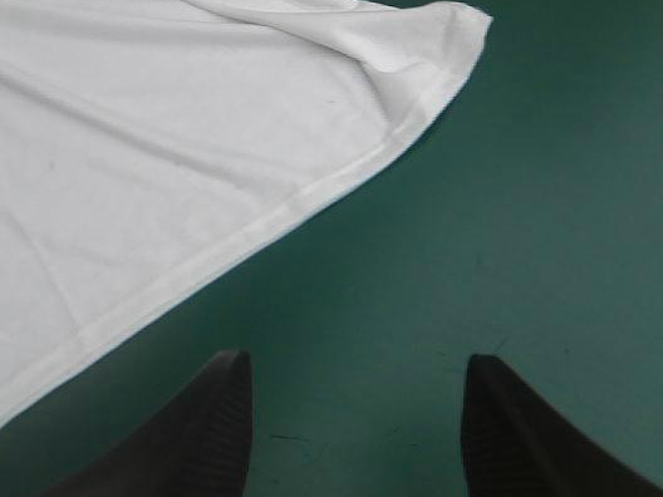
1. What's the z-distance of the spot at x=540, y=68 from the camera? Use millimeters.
424 millimeters
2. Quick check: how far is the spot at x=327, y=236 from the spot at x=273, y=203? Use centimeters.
4.4 centimeters
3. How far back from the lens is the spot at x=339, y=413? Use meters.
0.377 meters
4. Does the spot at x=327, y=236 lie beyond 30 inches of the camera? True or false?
false
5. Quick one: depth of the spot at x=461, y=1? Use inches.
17.6 inches
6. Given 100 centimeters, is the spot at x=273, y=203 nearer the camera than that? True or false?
true
